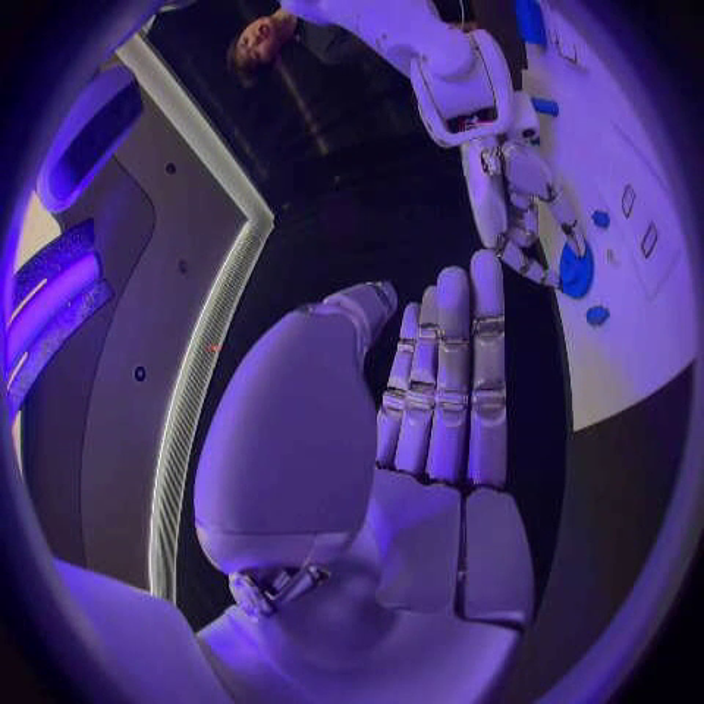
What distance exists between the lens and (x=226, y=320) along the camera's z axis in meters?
1.061

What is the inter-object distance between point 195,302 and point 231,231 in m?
0.462

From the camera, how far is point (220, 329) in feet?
3.353

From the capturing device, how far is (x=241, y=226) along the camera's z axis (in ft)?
3.771

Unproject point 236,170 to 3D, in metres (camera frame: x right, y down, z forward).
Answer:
(-0.806, -0.996, 1.014)

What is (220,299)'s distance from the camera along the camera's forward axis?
1.023m

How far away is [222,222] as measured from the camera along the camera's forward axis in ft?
3.296

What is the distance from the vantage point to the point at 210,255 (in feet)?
3.150

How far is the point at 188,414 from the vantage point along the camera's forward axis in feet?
2.673

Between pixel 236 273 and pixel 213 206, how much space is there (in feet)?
1.275

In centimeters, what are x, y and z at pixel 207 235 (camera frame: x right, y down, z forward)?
(-87.2, -55.8, 92.2)

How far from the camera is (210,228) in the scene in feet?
3.065

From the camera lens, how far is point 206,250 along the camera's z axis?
3.042ft

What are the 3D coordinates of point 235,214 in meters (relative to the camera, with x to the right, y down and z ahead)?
(-0.804, -0.745, 1.090)
